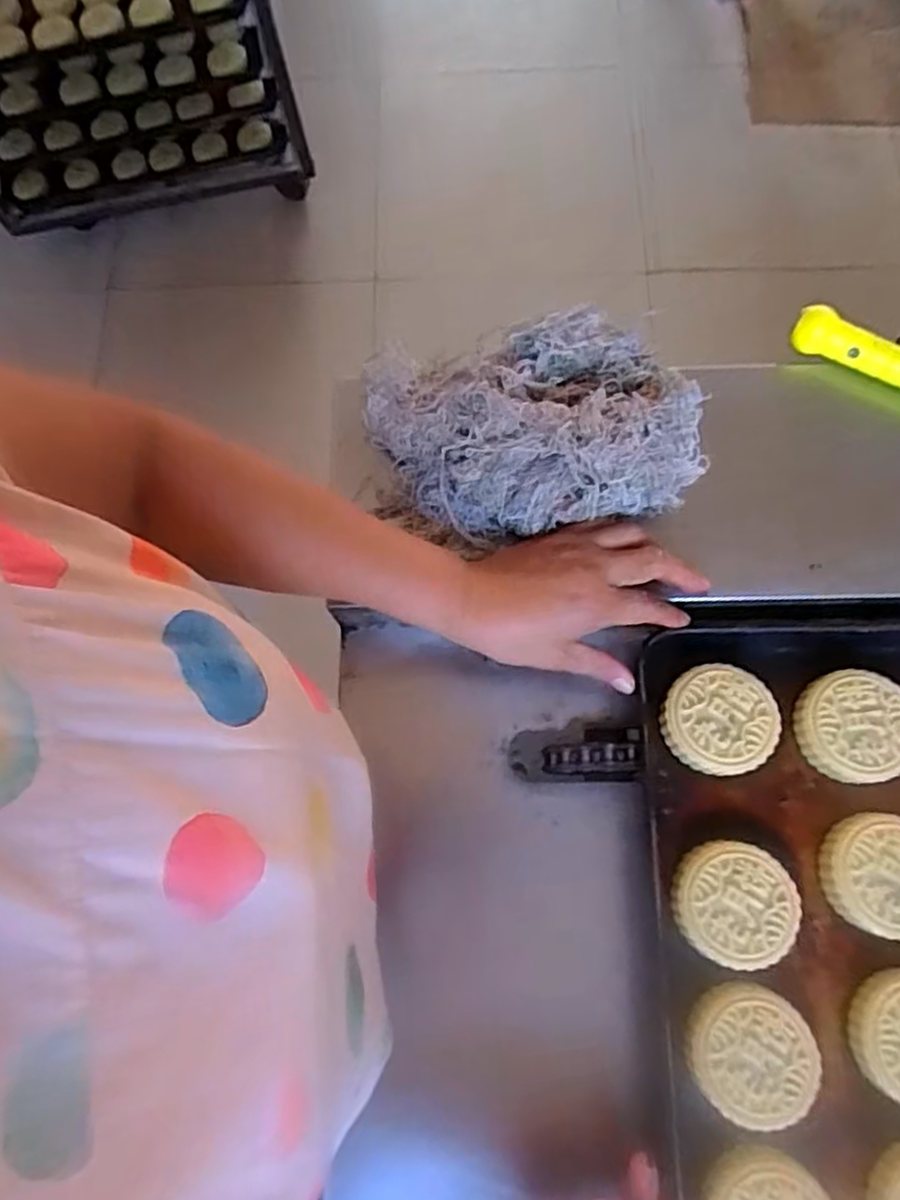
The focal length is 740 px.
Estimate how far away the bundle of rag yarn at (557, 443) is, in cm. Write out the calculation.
Edge pixels: (378, 452), (701, 390)
Actual size ~ 21.7 cm
Apparent size = sqrt((701 - 378)**2 + (452 - 390)**2) = 329 px
Depth = focal length * actual size / apparent size = 740 * 21.7 / 329 = 48.8 cm
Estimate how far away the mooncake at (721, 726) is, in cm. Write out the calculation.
Edge pixels: (659, 719), (781, 719)
Actual size ~ 8.1 cm
Apparent size = 781 - 659 = 122 px
Depth = focal length * actual size / apparent size = 740 * 8.1 / 122 = 49.1 cm
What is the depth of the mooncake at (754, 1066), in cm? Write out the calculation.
Edge pixels: (753, 983), (753, 1131)
Actual size ~ 8.6 cm
Apparent size = 1131 - 983 = 148 px
Depth = focal length * actual size / apparent size = 740 * 8.6 / 148 = 43.0 cm
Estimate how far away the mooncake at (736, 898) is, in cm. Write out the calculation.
Edge pixels: (736, 841), (736, 971)
Actual size ~ 8.1 cm
Apparent size = 971 - 841 = 130 px
Depth = focal length * actual size / apparent size = 740 * 8.1 / 130 = 46.1 cm
